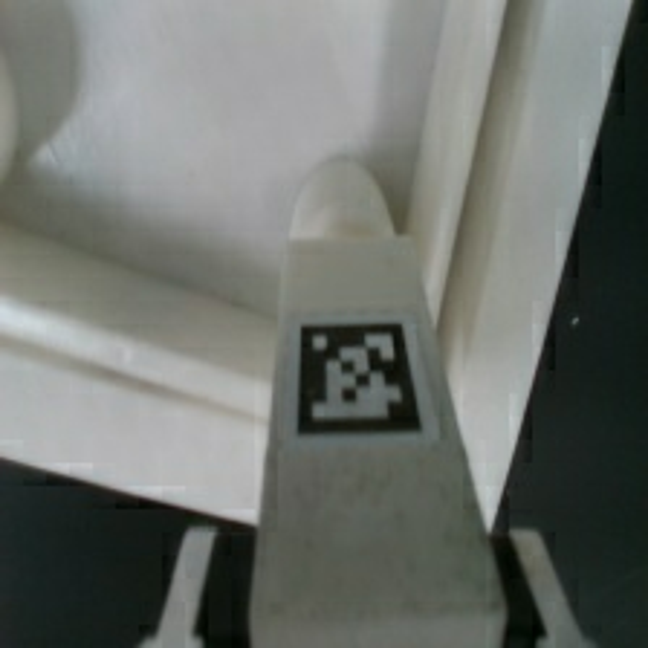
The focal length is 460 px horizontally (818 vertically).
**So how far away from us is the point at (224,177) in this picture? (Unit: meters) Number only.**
0.139

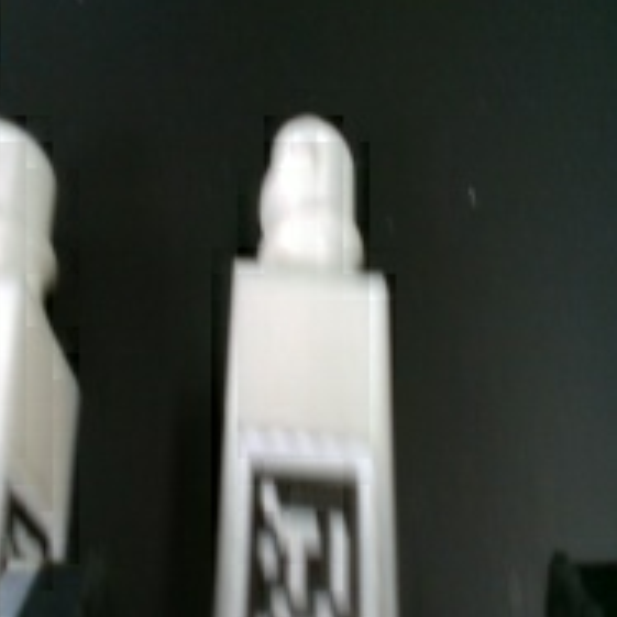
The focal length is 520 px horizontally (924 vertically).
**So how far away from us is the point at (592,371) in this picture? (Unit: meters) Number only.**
0.133

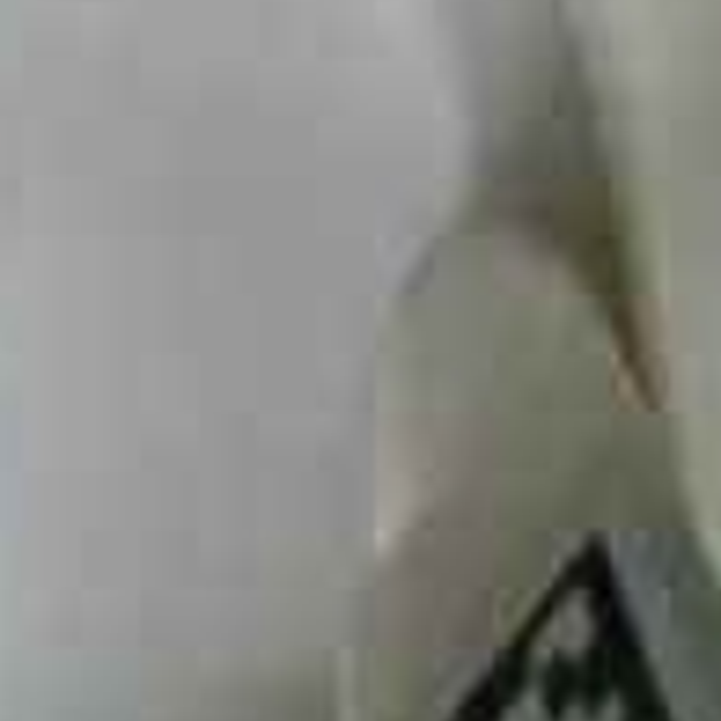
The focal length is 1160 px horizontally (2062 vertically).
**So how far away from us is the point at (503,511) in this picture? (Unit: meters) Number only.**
0.103

